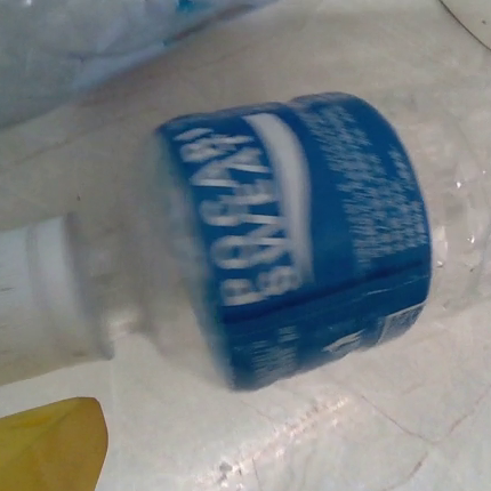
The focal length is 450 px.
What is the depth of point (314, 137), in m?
0.086
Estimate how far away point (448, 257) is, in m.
0.175
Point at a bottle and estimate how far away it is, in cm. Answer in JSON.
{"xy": [319, 223], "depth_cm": 8.2}
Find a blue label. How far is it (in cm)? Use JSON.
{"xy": [300, 188], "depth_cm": 8.1}
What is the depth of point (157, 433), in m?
0.132
